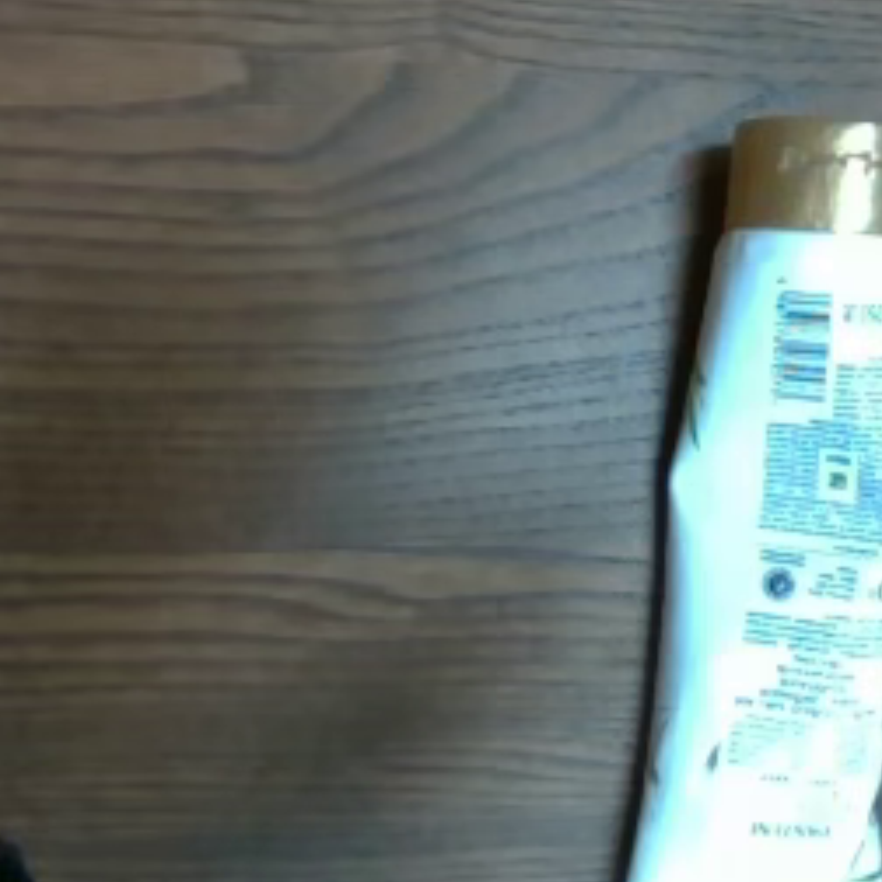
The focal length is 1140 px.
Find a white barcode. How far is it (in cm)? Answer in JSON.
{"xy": [806, 309], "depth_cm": 25.8}
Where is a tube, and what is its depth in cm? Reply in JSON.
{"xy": [754, 880], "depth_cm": 28.6}
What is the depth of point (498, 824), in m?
0.296
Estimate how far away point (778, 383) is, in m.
0.263
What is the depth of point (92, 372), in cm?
27.1
